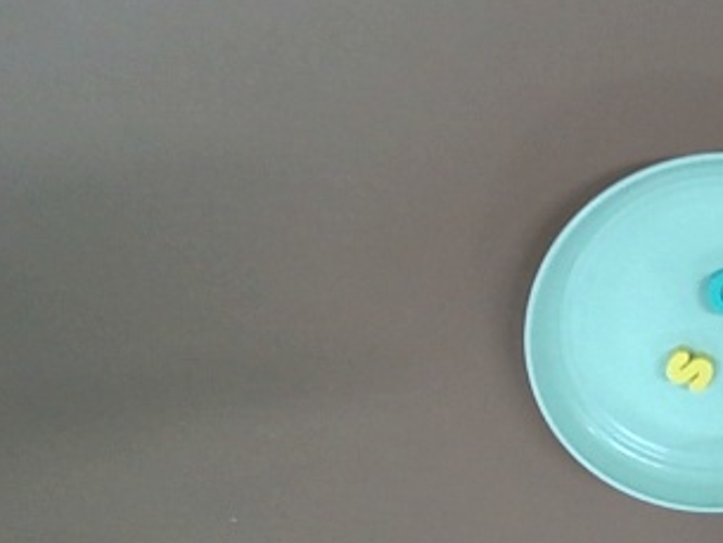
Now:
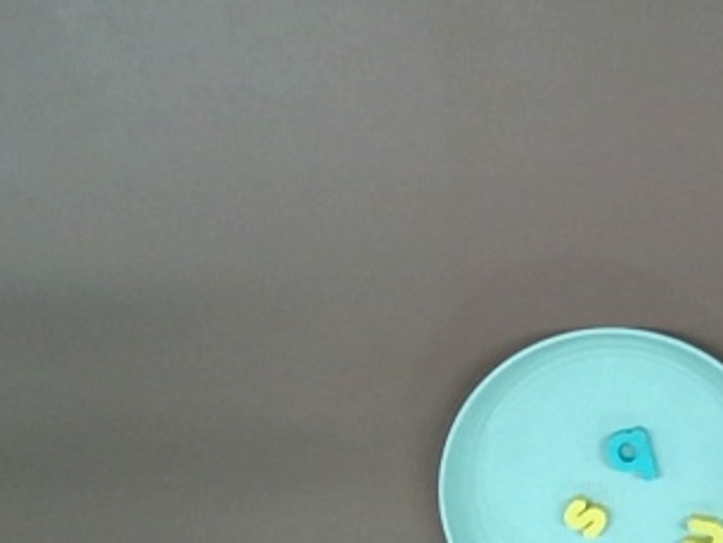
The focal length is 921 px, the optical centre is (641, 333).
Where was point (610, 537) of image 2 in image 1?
[719, 387]
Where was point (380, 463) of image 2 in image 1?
[454, 338]
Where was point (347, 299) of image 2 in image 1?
[389, 158]
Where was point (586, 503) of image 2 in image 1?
[689, 355]
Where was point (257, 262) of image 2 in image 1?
[277, 126]
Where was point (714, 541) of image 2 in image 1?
out of view
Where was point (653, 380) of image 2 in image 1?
out of view
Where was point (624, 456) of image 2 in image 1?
out of view
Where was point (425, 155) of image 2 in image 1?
out of view
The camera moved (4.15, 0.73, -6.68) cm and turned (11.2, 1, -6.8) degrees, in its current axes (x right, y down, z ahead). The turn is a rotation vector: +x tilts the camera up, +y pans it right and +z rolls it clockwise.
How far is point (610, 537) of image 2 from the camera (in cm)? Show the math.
In image 1: (719, 387)
Lens distortion: small
With the camera's turn undone = (719, 387) rotated by (-11.2, -1, 6.8) degrees = (687, 580)
Parallax in x = 687 - 610 = 77 px
Pixels from centre = 687 - 641 = 46 px
Depth = (focal length × move right - pixels from centre × move ahead) / parallax = (921 × 4.15 - 46 × (-6.68)) / 77 = (3822.15 - (-307.28)) / 77 = 4129.43 / 77 = 53.6 cm
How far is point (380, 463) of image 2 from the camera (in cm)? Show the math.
In image 1: (454, 338)
Lens distortion: small
With the camera's turn undone = (454, 338) rotated by (-11.2, -1, 6.8) degrees = (424, 497)
Parallax in x = 424 - 380 = 44 px
Pixels from centre = 424 - 641 = -217 px
Depth = (focal length × move right - pixels from centre × move ahead) / parallax = (921 × 4.15 - (-217) × (-6.68)) / 44 = (3822.15 - 1449.56) / 44 = 2372.59 / 44 = 53.9 cm
